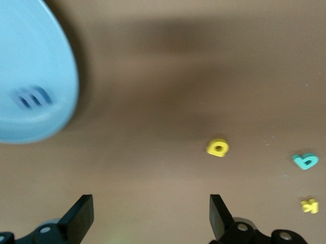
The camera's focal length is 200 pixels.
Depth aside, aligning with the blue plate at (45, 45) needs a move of 11.1 cm left and 13.9 cm up.
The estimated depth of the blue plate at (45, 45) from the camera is 20.1 cm.
